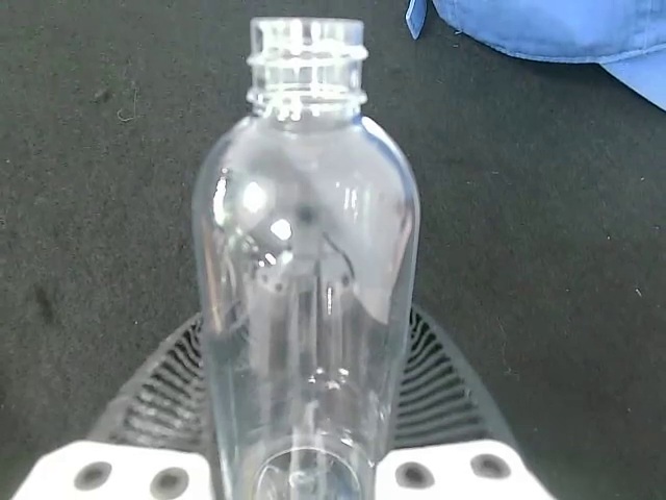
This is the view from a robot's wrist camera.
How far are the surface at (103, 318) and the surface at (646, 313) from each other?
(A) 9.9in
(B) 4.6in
A
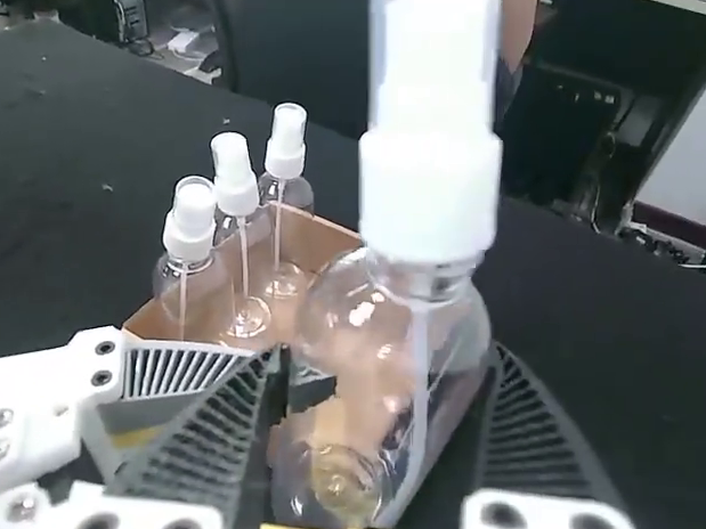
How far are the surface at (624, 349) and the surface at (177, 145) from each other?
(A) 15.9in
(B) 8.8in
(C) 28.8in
A
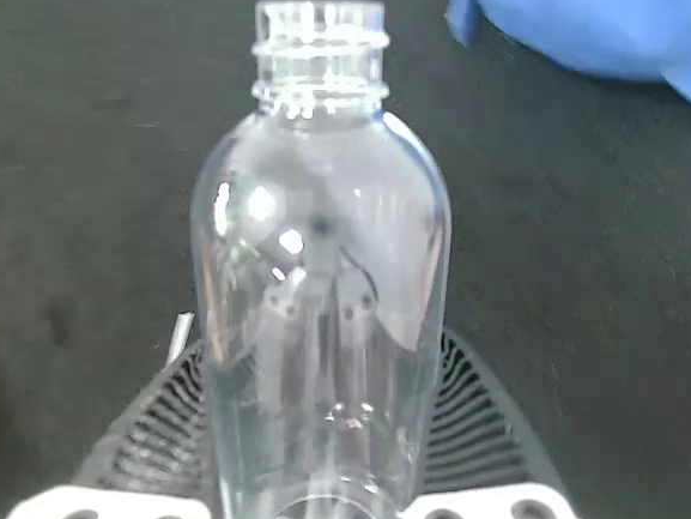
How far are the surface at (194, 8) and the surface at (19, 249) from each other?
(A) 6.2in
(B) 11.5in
A
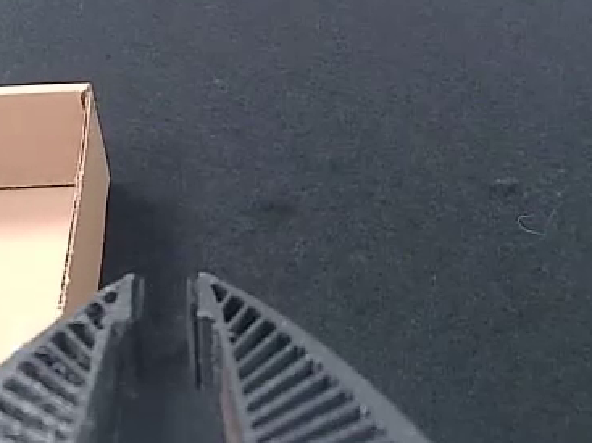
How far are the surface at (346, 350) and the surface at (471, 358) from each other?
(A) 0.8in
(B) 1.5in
B
